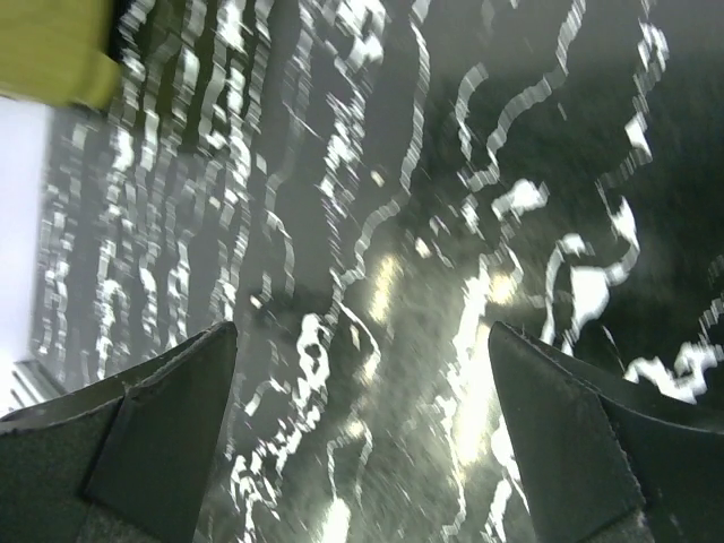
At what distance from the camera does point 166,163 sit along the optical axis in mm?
385

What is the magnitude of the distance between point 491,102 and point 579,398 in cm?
15.6

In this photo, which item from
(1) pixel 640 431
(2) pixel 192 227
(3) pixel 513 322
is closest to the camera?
(1) pixel 640 431

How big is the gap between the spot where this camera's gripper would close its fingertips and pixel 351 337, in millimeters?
105

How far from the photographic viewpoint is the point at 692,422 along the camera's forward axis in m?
0.069

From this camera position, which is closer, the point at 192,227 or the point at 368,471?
the point at 368,471

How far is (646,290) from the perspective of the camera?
164mm

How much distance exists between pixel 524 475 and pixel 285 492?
0.210 meters

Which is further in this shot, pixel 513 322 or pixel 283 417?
pixel 283 417

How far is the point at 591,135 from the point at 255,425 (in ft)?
0.869

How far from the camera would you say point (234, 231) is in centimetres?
32.2

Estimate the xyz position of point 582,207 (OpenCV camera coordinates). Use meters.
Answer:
(0.087, -0.028, 0.178)

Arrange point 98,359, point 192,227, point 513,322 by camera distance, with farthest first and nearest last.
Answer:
point 98,359 > point 192,227 > point 513,322

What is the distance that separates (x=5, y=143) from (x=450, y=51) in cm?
64.1

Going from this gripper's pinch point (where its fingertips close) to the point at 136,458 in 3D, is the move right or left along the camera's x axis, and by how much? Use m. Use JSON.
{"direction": "left", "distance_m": 0.043}

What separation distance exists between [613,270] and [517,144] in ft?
0.222

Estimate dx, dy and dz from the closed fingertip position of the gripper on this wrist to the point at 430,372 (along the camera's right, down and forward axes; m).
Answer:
(0.033, 0.029, 0.071)

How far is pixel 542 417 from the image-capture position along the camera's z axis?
106 millimetres

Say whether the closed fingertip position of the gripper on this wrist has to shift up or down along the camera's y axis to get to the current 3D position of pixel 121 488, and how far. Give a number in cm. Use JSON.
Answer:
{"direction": "down", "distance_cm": 1.9}

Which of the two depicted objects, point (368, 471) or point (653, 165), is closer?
point (653, 165)

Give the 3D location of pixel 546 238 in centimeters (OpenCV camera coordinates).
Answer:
(7.6, -1.6, 18.7)

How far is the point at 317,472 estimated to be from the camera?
10.55 inches

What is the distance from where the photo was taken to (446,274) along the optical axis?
216 mm

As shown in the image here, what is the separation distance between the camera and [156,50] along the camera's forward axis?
401mm

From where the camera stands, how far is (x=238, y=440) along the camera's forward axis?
31.7 cm

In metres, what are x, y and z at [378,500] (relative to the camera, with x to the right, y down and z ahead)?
(0.006, 0.122, 0.239)

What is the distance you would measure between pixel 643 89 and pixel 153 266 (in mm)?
383
